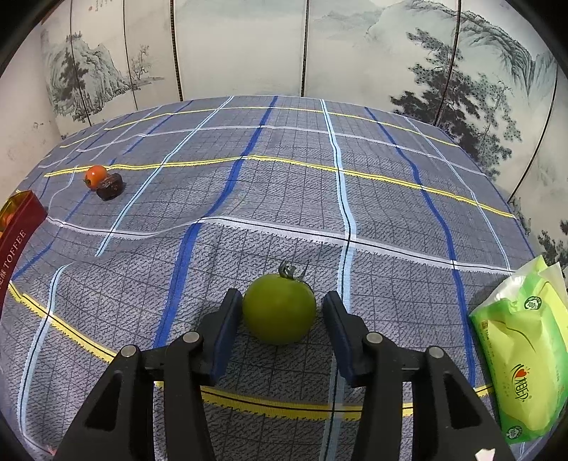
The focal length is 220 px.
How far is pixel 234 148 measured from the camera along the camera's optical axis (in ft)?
0.799

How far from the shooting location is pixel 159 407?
78mm

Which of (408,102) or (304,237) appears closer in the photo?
(304,237)

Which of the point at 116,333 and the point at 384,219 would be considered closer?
the point at 116,333

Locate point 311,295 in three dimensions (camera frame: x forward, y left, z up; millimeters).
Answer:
(102, -13, -26)

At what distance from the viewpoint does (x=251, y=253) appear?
146 millimetres

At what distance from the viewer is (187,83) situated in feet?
2.109

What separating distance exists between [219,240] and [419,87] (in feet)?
2.561

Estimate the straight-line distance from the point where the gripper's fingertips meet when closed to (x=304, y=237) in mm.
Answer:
51

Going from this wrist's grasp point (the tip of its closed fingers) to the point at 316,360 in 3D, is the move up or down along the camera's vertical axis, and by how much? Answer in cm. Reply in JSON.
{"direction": "down", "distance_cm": 2.8}

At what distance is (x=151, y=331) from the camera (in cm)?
10.6

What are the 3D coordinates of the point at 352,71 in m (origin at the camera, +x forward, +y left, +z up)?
(0.542, -0.234, 0.571)

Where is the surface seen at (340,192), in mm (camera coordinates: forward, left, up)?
(194, -53, 45)

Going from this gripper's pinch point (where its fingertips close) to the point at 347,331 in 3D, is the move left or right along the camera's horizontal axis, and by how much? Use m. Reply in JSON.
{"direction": "right", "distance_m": 0.025}

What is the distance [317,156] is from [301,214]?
101 millimetres

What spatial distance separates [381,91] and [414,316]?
750 millimetres

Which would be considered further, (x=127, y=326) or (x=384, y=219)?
(x=384, y=219)

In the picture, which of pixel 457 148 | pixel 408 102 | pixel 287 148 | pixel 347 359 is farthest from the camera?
pixel 408 102

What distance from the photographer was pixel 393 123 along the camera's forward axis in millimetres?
360

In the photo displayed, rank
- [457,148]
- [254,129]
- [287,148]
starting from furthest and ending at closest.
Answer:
[457,148]
[254,129]
[287,148]

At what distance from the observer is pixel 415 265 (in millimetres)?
144

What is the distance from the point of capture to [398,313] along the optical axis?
4.75 inches

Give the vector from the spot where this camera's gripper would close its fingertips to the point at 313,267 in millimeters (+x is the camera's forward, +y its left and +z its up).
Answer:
(12, -19, 19)

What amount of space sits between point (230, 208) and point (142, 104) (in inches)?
46.83

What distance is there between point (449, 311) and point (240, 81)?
0.881 m

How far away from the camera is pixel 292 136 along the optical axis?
27.0cm

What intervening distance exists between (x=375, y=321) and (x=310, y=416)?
68 millimetres
